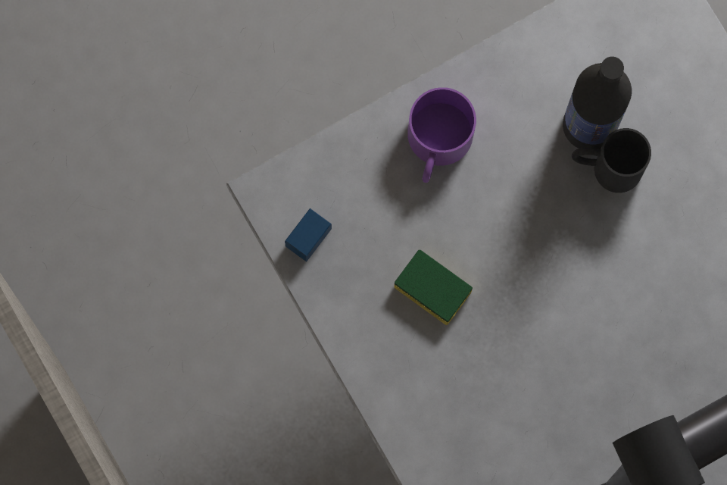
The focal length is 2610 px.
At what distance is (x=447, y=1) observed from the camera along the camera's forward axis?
4405 millimetres

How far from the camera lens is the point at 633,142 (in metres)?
3.587

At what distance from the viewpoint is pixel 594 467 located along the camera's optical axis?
139.75 inches

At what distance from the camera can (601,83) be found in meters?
3.385

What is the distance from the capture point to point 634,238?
142.26 inches

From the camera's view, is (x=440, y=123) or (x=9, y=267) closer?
(x=440, y=123)

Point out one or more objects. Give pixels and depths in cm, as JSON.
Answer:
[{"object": "sponge", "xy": [432, 287], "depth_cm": 356.4}, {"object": "mug", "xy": [618, 160], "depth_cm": 363.1}]

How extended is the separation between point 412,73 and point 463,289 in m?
0.888

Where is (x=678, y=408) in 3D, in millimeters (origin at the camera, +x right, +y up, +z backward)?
(430, -227, -3567)

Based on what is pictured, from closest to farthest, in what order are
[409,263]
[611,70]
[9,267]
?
[611,70], [409,263], [9,267]

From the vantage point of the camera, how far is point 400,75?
14.366 feet

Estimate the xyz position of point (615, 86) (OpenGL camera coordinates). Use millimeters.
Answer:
(327, 203, -3389)

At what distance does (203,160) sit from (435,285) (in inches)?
34.81

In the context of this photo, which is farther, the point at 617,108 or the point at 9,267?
the point at 9,267

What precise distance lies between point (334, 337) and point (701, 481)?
2.983 feet

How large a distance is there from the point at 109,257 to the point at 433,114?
871 mm

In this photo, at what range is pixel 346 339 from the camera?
358.1 centimetres

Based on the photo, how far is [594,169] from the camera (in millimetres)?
3623
